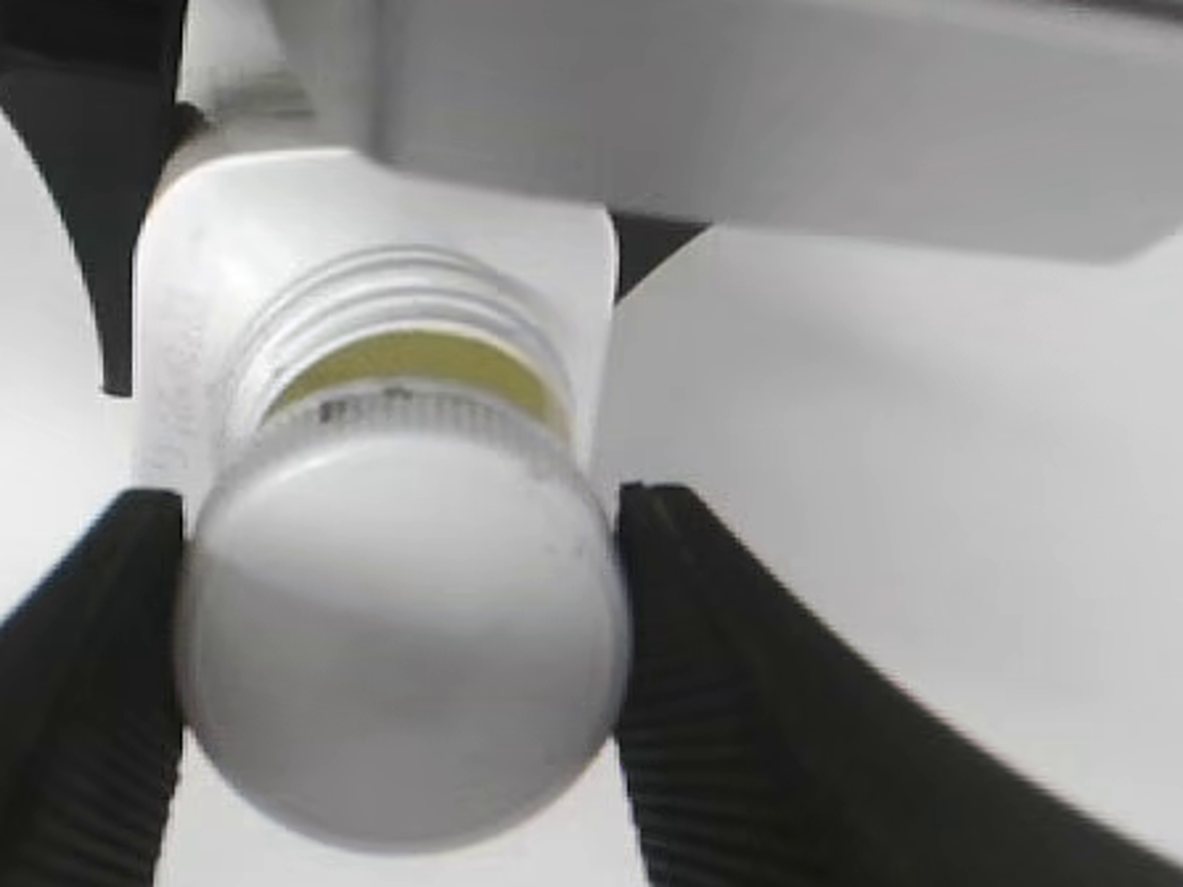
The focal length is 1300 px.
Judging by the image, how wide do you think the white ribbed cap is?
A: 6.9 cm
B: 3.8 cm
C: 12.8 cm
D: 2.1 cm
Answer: B
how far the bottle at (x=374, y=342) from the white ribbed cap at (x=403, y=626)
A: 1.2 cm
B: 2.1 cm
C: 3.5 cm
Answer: C
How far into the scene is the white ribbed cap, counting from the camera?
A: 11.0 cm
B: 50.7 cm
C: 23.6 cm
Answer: A
